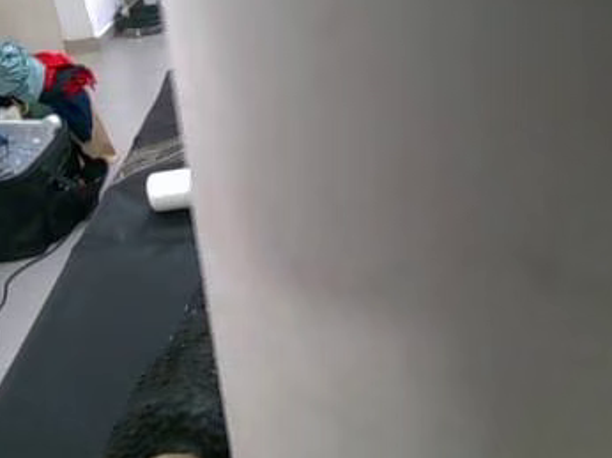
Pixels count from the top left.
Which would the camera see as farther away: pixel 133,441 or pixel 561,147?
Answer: pixel 133,441
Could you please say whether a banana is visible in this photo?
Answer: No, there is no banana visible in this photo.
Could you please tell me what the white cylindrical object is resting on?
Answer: On the black surface
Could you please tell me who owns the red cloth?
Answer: I can't tell who owns the red cloth from this photo.
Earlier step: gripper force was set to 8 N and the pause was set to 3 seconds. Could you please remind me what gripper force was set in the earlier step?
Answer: 8 N
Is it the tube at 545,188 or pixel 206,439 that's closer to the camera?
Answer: the tube at 545,188
